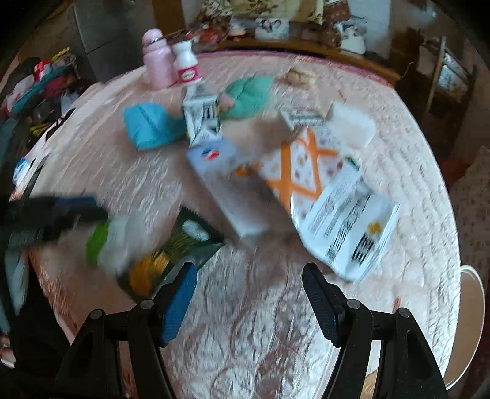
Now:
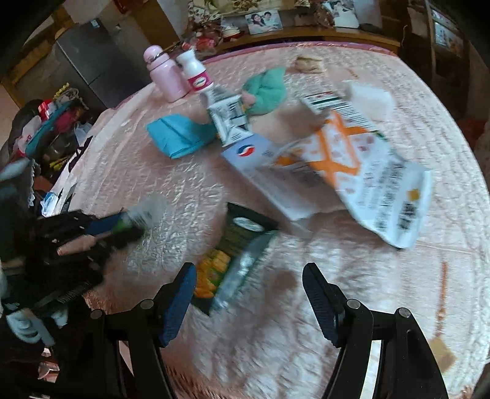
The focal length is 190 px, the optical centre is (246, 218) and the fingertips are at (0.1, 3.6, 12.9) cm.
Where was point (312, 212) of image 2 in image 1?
[261, 230]
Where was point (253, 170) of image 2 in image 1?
[213, 176]
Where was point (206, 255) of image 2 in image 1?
[150, 257]
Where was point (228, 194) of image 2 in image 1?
[184, 196]
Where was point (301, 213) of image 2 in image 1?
[250, 229]
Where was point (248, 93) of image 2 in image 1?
[228, 95]
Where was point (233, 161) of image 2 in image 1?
[196, 163]
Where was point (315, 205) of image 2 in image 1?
[267, 224]
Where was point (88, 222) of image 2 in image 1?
[55, 199]
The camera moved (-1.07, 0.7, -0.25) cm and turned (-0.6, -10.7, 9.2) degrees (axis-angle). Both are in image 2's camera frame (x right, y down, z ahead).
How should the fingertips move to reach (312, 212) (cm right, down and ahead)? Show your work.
In image 1: (261, 230)
Lens distortion: too large to triangulate
Depth ≈ 12.8 cm
Right of the camera ≈ 4.6 cm
Down from the camera ≈ -0.4 cm
From the fingertips = (right, down, depth) − fingertips = (4.6, -0.4, 12.8) − (0.1, 3.6, 12.9) = (4.5, -4.0, -0.1) cm
If I closed now, would that point be between the fingertips? no
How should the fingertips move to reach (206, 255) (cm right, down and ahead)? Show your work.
In image 1: (150, 257)
Lens distortion: too large to triangulate
Depth ≈ 13.3 cm
Right of the camera = (x − centre x) × depth / focal length = (206 − 246) × 13.3 / 190 = -2.8 cm
Down from the camera = (y − centre y) × depth / focal length = (255 − 218) × 13.3 / 190 = 2.6 cm
From the fingertips = (right, down, depth) − fingertips = (-2.8, 2.6, 13.3) − (0.1, 3.6, 12.9) = (-2.9, -1.0, 0.4) cm
If I closed now, would that point be between the fingertips? maybe
